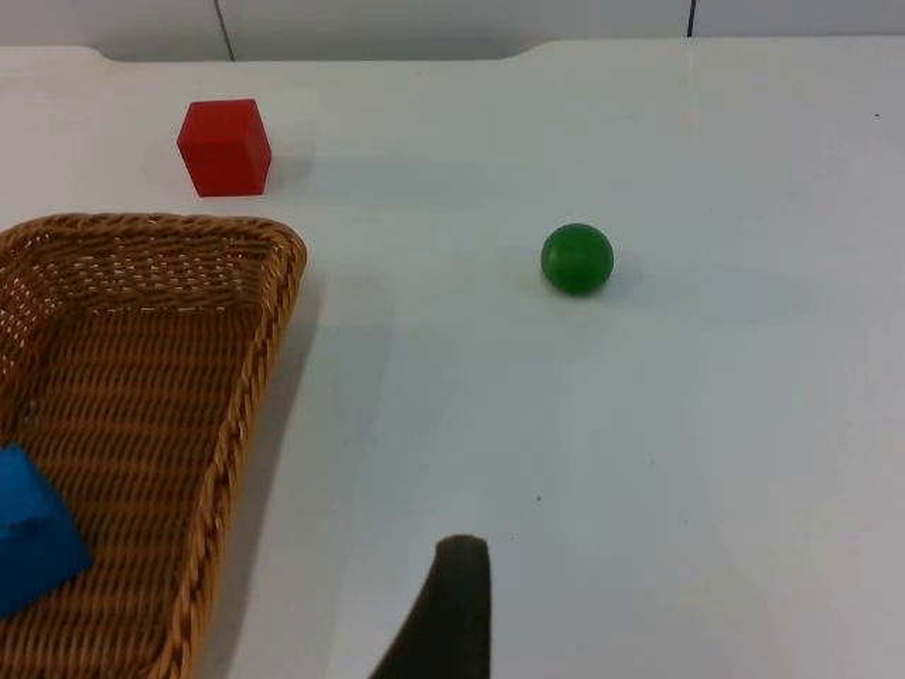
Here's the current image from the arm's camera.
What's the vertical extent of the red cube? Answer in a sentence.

It stands 4.9 cm high.

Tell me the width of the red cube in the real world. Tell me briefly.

6.6 cm

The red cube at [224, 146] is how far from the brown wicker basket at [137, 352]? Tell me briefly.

16.6 cm

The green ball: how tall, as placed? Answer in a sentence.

Its top is 4.0 cm up.

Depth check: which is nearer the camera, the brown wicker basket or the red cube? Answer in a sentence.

The nearer one is the brown wicker basket.

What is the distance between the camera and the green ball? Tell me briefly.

About 51.3 cm from the camera.

